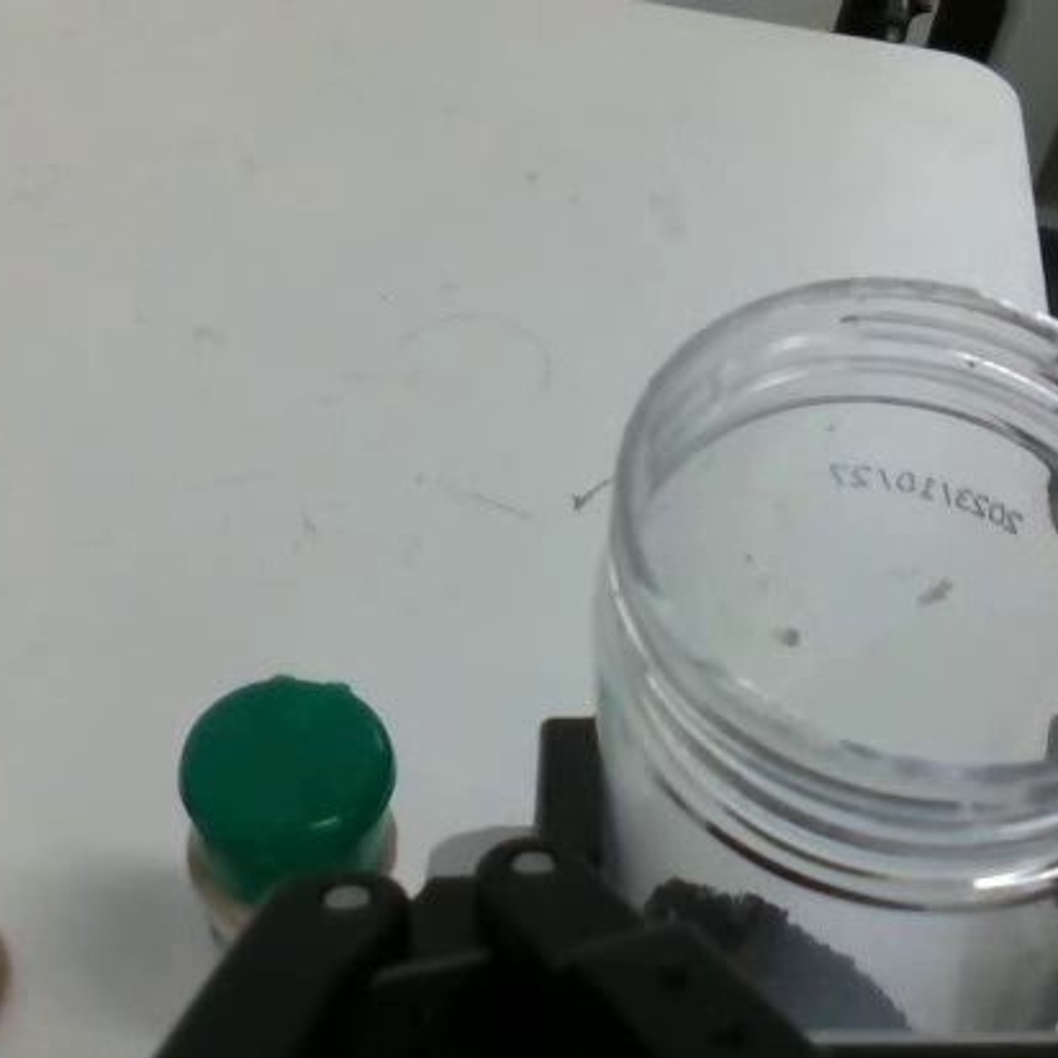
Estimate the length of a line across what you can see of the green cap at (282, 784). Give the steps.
True span ≈ 3.4 cm
Edge pixels: (188, 812), (390, 752)
Apparent span = √((390 − 188)² + (812 − 752)²) = 211 px
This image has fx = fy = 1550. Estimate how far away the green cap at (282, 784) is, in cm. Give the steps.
Depth = focal length × true span ÷ apparent span = 1550 × 3.4 ÷ 211 = 25.0 cm
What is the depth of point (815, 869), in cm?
14.9
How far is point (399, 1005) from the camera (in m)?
0.134
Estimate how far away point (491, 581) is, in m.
0.420
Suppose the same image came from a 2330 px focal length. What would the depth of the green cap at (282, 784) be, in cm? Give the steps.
Depth = focal length × true span ÷ apparent span = 2330 × 3.4 ÷ 211 = 37.5 cm
